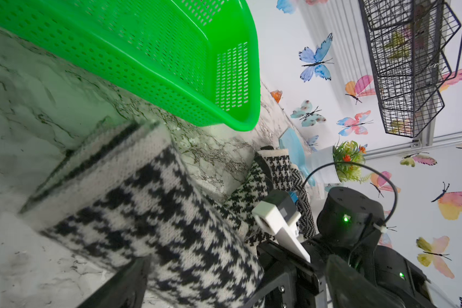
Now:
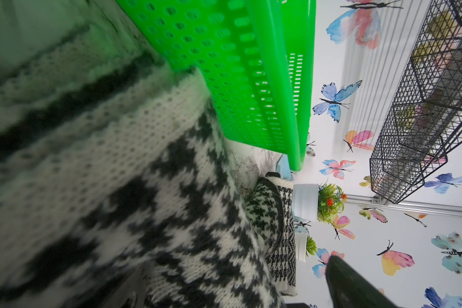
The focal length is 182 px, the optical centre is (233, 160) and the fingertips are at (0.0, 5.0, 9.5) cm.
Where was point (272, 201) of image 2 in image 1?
[260, 177]
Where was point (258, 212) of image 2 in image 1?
[247, 190]
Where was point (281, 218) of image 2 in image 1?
[270, 187]
